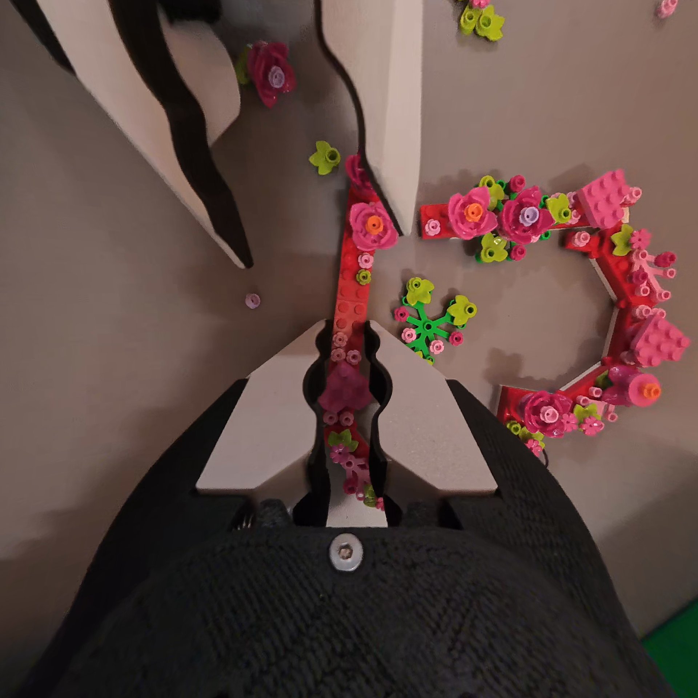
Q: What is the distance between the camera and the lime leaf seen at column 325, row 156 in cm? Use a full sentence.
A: From the viewpoint of this photo, the lime leaf seen at column 325, row 156 is 14.7 cm away.
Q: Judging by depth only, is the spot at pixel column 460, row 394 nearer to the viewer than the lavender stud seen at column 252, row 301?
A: yes
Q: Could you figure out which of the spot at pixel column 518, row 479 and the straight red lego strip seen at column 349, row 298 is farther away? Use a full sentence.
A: Of the pair the spot at pixel column 518, row 479 and the straight red lego strip seen at column 349, row 298, the one farther out is the straight red lego strip seen at column 349, row 298.
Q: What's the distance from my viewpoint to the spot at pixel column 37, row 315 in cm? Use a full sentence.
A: The distance between the lens and the spot at pixel column 37, row 315 is 14.8 cm.
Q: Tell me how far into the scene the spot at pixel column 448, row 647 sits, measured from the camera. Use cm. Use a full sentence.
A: The depth of the spot at pixel column 448, row 647 is 4.0 cm.
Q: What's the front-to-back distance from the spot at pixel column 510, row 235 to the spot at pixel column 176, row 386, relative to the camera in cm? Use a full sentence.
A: The depth of the spot at pixel column 176, row 386 exceeds that of the spot at pixel column 510, row 235 by 2.5 cm.
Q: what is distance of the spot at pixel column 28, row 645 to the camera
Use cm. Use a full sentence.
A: In this image, the depth of the spot at pixel column 28, row 645 is roughly 16.1 cm.
